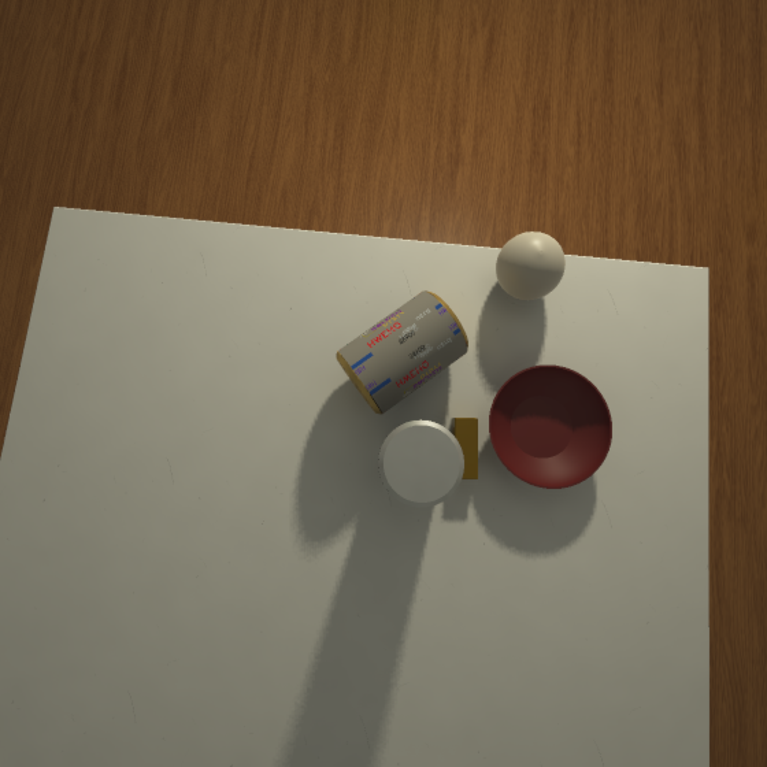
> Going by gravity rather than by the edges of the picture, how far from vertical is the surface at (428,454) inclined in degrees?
90 degrees
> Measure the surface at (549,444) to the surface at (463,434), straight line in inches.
3.6 inches
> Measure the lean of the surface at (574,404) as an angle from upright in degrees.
56 degrees
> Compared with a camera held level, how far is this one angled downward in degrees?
82 degrees
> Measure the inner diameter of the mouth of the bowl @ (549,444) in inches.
4.5 inches
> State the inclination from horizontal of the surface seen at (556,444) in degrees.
1 degree
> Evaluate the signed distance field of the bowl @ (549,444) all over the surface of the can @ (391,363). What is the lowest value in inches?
1.9 inches
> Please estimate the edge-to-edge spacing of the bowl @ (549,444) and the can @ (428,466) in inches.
1.7 inches
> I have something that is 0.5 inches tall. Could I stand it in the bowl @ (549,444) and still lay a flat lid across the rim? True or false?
True
